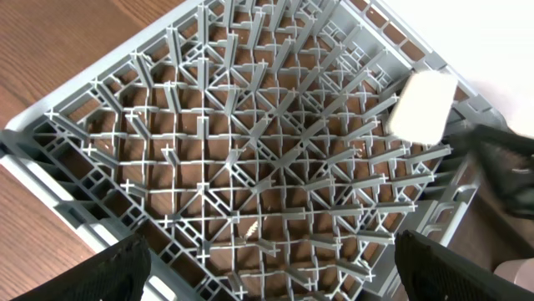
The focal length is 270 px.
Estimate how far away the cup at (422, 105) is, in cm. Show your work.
True span ≈ 6.9 cm
Opposite edges: (398, 98), (448, 114)
Span in pixels = √((448 − 398)² + (114 − 98)²) = 52 px
Depth = focal length × true span / span in pixels = 270 × 6.9 / 52 = 35.8 cm
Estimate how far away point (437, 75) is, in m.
0.391
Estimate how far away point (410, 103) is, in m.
0.375
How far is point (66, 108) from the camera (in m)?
0.348
